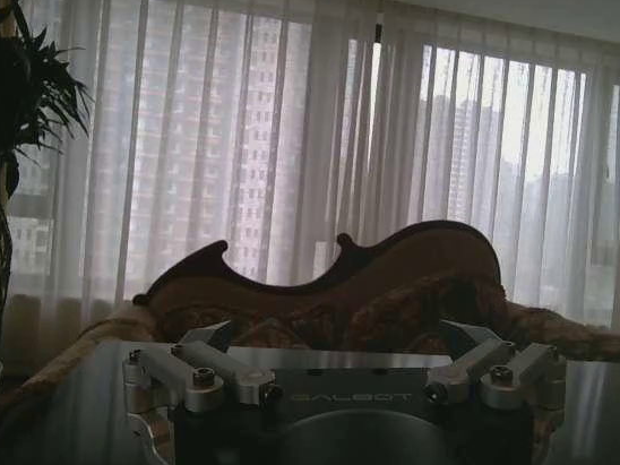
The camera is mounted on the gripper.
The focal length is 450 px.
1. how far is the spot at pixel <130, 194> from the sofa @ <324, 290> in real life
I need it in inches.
47.3 in
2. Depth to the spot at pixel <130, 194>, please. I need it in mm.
2416 mm
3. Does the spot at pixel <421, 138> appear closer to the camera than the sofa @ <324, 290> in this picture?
no
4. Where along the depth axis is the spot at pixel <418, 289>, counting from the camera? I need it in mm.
1856 mm
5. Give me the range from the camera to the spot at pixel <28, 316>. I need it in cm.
239.9 cm
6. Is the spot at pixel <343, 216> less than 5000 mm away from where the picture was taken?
yes
